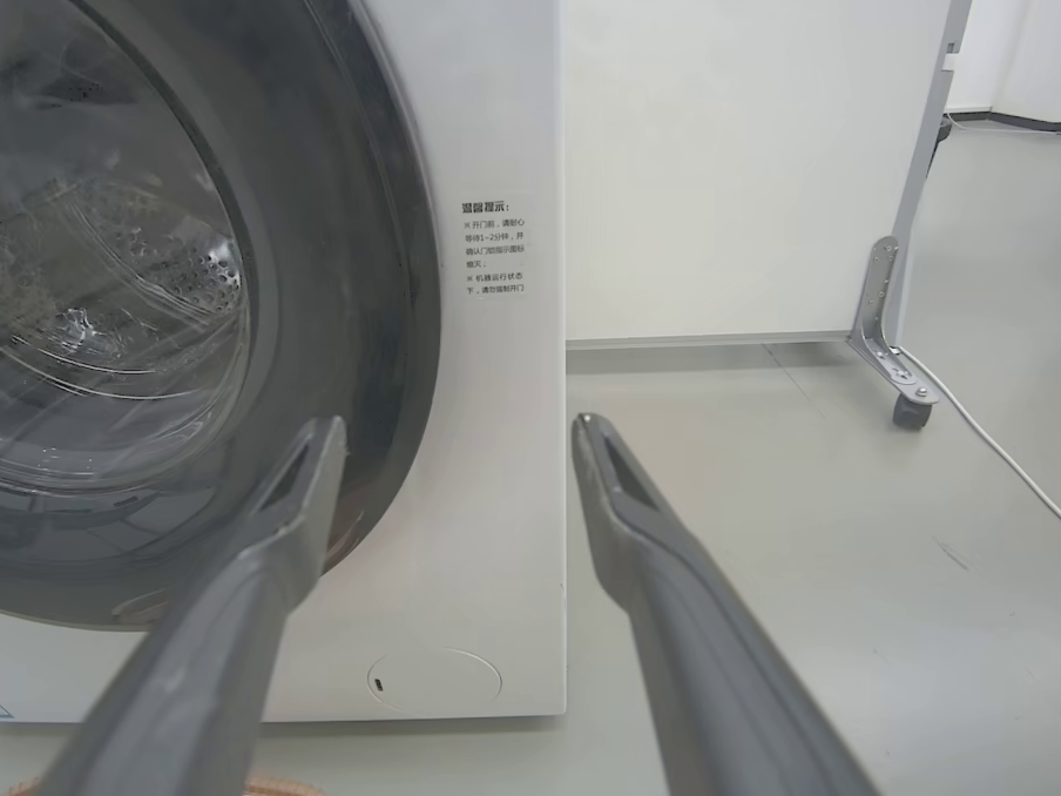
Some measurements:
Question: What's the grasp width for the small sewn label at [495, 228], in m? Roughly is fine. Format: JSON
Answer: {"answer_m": 0.04}

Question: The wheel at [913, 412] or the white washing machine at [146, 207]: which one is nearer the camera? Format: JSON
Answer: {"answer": "white washing machine"}

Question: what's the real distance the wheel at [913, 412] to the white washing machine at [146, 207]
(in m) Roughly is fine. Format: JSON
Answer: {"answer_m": 0.95}

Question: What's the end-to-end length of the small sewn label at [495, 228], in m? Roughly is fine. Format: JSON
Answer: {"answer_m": 0.05}

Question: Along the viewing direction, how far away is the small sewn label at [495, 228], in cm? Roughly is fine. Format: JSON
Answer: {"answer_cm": 28}

